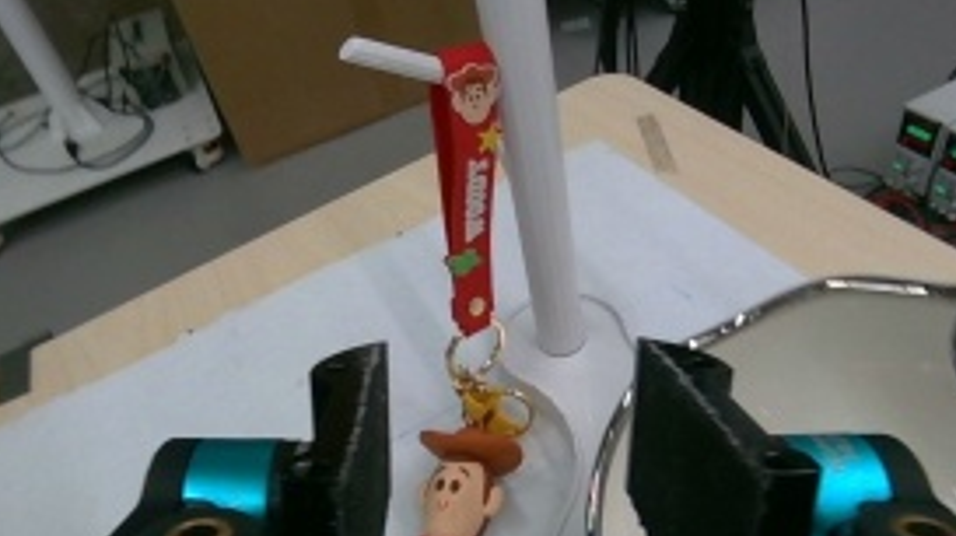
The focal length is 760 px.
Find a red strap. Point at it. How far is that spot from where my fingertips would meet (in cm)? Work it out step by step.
Where the fingertips would meet: at (493, 422), depth ≈ 11.2 cm
Red strap: at (463, 99), depth ≈ 23.8 cm
Ahead = object depth − fingertip depth = 23.8 − 11.2 = 12.6 cm
Right of the fingertips ≈ 0.1 cm
Down from the fingertips ≈ -9.3 cm
Distance = √(ahead² + right² + down²) = √(12.6² + 0.1² + (-9.3)²) = 15.7 cm
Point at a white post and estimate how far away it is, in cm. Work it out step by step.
Position in the image: (541, 229)
Opposite edges: (507, 158), (562, 152)
Size in the image = √((562 − 507)² + (158 − 152)²) = 55 px
True size ≈ 1.9 cm
Depth = focal length × true size ÷ size in the image = 760 × 1.9 ÷ 55 = 26.3 cm
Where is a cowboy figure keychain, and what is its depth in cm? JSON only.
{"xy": [478, 453], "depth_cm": 28.3}
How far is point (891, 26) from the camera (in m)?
1.669
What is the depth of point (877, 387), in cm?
20.7
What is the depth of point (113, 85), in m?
2.078
